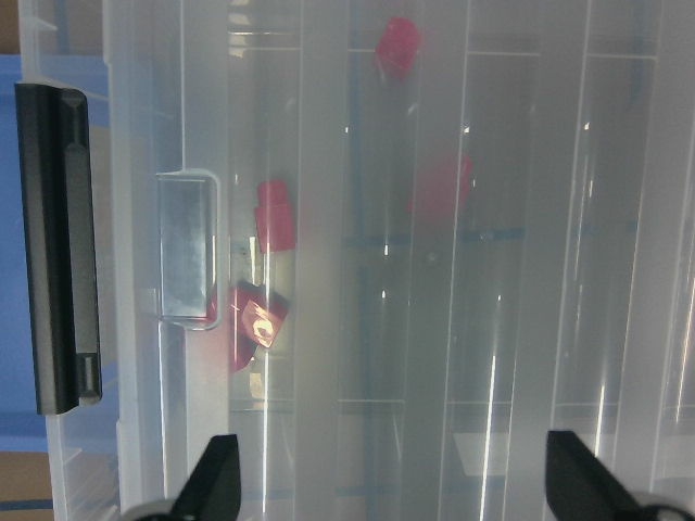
Q: How far is pixel [373, 34] from me, looking through this camera?
A: 41.4 cm.
Q: How far is pixel [63, 297] from pixel [59, 256]?
A: 2.3 cm.
Q: Check whether the distance from the camera to pixel [59, 256] exceeds 40 cm.
A: No.
Q: How much is the distance from pixel [84, 137] to pixel [373, 34]?
A: 24.6 cm.
Q: So how far is pixel [596, 492] from pixel [73, 313]?
A: 27.1 cm.
Q: Which is nearer to the camera, would you say: pixel [409, 40] or pixel [73, 313]?
A: Pixel [73, 313].
Q: Distance from camera to pixel [63, 297]: does it exceed 16 cm?
A: Yes.
